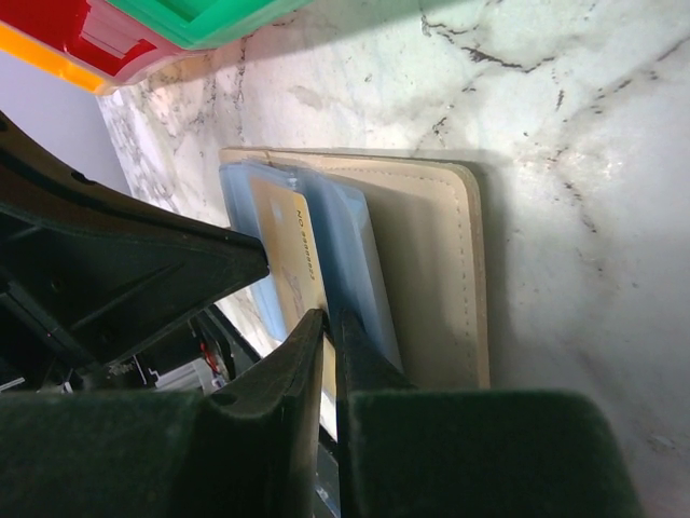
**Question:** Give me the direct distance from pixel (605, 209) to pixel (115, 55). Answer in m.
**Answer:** Just about 0.179 m.

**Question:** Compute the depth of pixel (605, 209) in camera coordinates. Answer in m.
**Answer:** 0.068 m from the camera.

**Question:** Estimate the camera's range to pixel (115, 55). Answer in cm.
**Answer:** Pixel (115, 55) sits about 16.4 cm away.

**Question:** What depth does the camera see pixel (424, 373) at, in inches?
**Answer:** Maybe 4.9 in.

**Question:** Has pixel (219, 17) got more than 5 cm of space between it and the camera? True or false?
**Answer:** true

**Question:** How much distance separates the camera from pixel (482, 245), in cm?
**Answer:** I'd say 9.0 cm.

